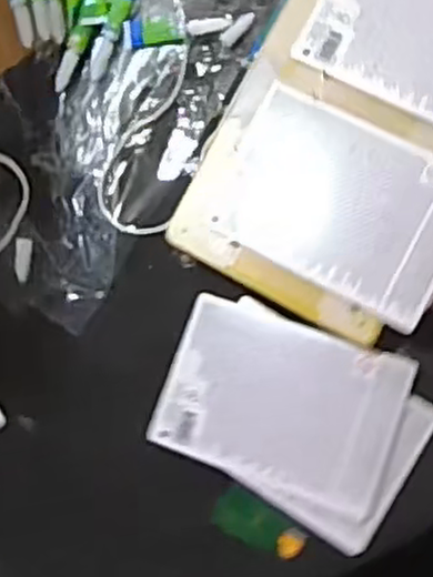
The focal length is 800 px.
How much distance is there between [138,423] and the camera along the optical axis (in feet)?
2.020

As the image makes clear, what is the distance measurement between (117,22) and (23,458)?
34.0 cm

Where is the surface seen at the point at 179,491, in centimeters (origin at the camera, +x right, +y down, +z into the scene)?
(-2.8, 15.7, 62.5)

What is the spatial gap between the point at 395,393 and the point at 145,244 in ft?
0.714

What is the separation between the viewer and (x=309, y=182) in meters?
0.552

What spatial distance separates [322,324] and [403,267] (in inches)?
2.69

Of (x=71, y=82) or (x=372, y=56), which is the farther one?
(x=71, y=82)

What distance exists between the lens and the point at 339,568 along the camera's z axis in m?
0.618

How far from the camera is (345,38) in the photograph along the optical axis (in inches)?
21.94

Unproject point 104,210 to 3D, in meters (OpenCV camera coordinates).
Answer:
(-0.084, -0.059, 0.625)

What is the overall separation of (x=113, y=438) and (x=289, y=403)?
144mm

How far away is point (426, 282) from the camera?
0.522 meters

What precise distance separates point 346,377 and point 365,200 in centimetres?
12.6

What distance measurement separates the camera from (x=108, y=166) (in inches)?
24.73

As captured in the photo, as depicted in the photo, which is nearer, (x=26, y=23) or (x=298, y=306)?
(x=298, y=306)

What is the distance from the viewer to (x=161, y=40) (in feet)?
2.060

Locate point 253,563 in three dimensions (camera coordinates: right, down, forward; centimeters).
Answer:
(3.0, 21.7, 62.9)

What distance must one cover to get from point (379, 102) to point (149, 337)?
0.791ft

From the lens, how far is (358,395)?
21.93 inches

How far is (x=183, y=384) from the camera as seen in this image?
1.955 ft

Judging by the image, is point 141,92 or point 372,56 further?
point 141,92
